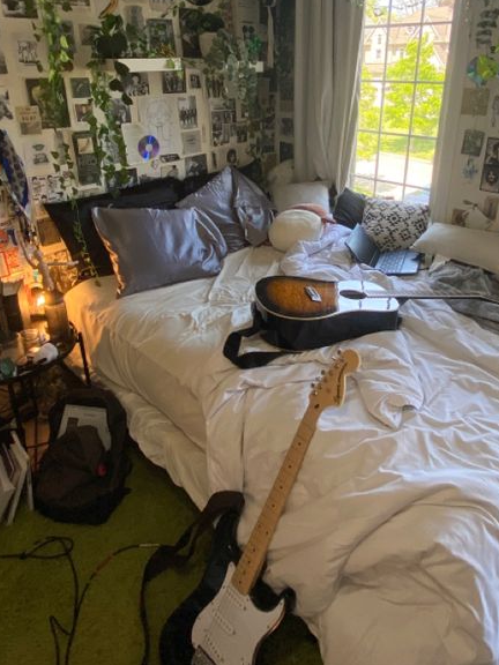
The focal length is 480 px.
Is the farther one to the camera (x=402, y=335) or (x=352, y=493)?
(x=402, y=335)

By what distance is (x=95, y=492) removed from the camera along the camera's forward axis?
177 cm

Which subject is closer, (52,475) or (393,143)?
(52,475)

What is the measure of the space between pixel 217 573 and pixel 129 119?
1.83 meters

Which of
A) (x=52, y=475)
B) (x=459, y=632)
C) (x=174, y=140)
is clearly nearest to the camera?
(x=459, y=632)

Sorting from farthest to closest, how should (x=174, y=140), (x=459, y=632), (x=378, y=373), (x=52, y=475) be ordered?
(x=174, y=140)
(x=52, y=475)
(x=378, y=373)
(x=459, y=632)

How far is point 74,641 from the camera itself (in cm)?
147

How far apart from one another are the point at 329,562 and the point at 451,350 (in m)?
0.72

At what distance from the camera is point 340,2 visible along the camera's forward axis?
6.84 feet

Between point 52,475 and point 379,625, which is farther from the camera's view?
point 52,475

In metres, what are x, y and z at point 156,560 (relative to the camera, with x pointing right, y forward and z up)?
(-0.24, 1.49, -0.60)

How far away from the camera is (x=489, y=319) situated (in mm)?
1583

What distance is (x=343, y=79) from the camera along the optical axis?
7.34 feet

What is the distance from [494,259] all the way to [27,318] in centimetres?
193

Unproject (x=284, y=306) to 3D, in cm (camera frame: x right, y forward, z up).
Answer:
(12, 153, 10)

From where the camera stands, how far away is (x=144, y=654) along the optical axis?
55.3 inches

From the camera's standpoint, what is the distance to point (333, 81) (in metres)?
2.30

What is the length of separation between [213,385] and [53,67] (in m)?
1.36

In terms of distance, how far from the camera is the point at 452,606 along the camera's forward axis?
992 mm

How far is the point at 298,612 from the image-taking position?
1234 millimetres

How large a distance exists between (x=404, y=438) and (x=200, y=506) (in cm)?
72

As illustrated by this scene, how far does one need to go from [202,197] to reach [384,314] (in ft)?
3.79

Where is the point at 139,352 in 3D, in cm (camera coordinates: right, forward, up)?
(-37, 173, -5)
